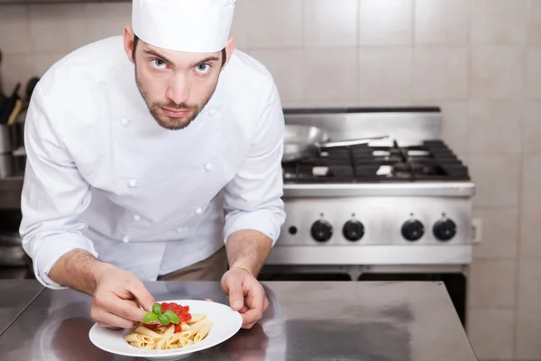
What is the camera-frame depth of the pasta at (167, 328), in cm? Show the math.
Edge pixels: (124, 335), (207, 335)
Physical size parallel to the image plane ≈ 12.8 cm
Size in pixels = 207 - 124 = 83 px
Focal length ≈ 760 px
Distance = focal length · physical size / size in pixels = 760 · 12.8 / 83 = 117.2 cm
